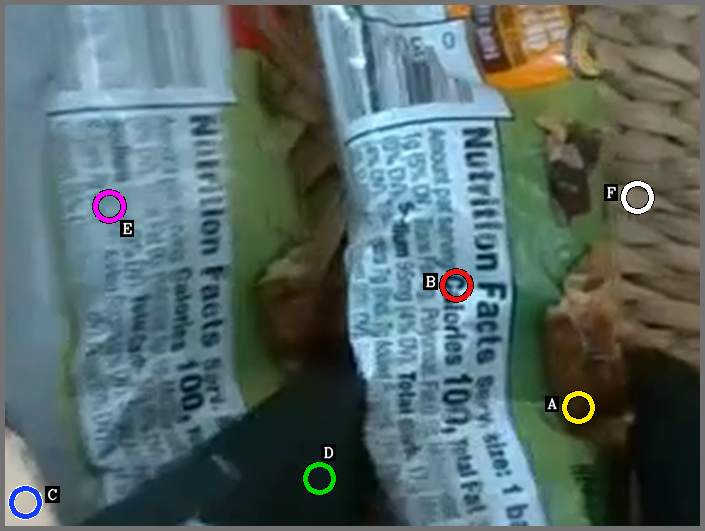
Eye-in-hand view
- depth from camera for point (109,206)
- About 9.4 centimetres
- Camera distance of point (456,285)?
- About 9.4 centimetres
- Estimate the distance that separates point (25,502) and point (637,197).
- About 10.3 centimetres
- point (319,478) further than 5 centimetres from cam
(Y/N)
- Y
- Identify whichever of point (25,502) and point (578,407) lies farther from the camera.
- Point (25,502)
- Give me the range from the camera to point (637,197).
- About 11.2 centimetres
